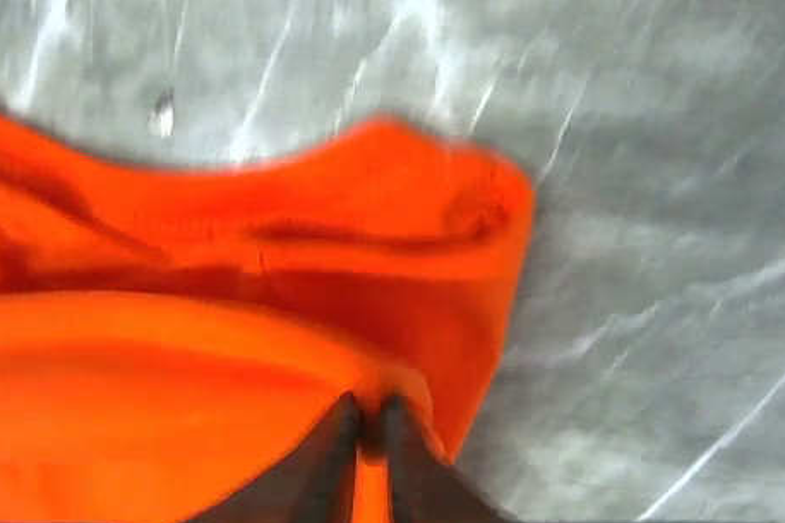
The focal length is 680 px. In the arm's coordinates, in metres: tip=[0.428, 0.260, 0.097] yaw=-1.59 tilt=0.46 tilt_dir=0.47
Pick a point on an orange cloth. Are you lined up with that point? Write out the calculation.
Orange cloth: at (112, 340)
Where the gripper would land: (425, 293)
Offset right in the picture ≈ -0.082 m
Offset up in the picture ≈ -0.007 m
Picture right, in the arm's axes = (cos(yaw), sin(yaw)) = (cos(-1.59), sin(-1.59)) = (-0.019, -1.000)
Picture up, in the arm's axes = (-sin(yaw), cos(yaw)) = (1.000, -0.019)
Move = offset right × picture right + offset up × picture up = -0.082 × (-0.019, -1.000) + (-0.007) × (1.000, -0.019) = (-0.005, 0.082) m
New position = tip + move = (0.428, 0.260) + (-0.005, 0.082) = (0.423, 0.342) m
Distance to move = √((-0.005)² + 0.082²) = 0.082 m
Lined up (within 0.02 m)? 0.082 ≥ 0.02, so no
